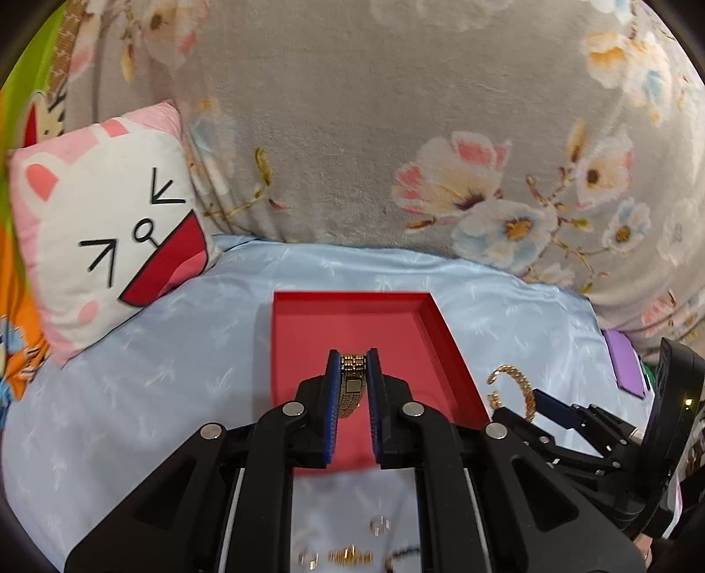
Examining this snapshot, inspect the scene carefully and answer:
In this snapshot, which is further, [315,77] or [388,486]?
[315,77]

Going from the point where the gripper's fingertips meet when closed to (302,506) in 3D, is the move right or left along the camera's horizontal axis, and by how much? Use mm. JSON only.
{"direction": "left", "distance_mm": 51}

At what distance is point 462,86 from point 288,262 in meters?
0.399

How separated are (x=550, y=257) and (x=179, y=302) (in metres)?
0.732

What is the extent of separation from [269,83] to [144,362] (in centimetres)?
42.5

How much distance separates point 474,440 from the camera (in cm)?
6.3

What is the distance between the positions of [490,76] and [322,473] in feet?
1.748

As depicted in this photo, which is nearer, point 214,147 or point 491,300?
point 214,147

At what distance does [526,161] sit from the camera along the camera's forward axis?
340 millimetres

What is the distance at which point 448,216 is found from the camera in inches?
17.93

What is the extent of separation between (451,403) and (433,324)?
126 millimetres

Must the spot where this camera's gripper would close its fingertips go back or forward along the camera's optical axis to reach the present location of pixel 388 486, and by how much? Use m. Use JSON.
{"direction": "forward", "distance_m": 0.105}

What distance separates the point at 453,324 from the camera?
436 mm

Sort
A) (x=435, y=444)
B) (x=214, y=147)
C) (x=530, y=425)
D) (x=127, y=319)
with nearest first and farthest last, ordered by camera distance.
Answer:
(x=435, y=444)
(x=530, y=425)
(x=127, y=319)
(x=214, y=147)

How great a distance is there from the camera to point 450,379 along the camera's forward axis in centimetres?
35.1

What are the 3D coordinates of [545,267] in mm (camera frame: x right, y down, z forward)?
(449, -44, 515)

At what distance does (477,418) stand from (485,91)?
43.7 cm

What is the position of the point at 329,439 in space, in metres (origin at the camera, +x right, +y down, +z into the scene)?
(-0.007, 0.043, 0.068)

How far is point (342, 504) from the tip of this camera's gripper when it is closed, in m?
0.208

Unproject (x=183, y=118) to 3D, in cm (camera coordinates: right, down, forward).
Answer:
(-31.4, -31.0, 35.8)

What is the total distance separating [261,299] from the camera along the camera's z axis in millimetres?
400

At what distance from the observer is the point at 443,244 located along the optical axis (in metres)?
0.508

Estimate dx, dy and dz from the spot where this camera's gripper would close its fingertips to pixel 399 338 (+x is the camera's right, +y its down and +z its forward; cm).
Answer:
(7.1, 4.5, 27.2)

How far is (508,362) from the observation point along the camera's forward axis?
39.1cm

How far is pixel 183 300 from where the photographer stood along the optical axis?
1.184 ft

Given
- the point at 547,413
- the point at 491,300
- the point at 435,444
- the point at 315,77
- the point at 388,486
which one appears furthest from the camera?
the point at 491,300
